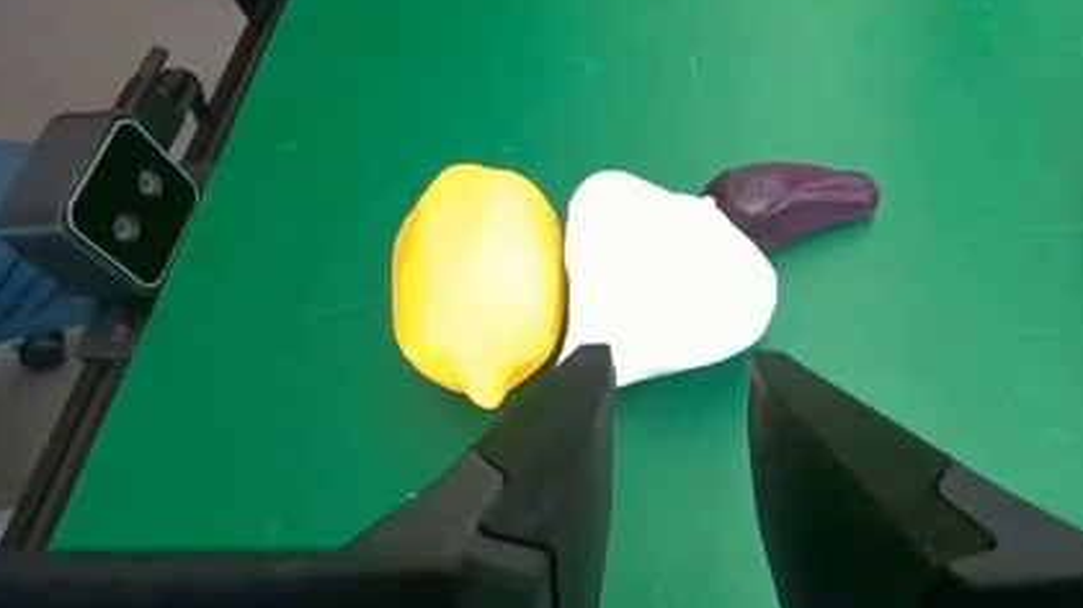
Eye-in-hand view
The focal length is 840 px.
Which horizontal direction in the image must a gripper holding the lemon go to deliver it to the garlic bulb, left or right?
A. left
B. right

B

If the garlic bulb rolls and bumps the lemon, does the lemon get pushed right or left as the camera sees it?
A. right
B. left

B

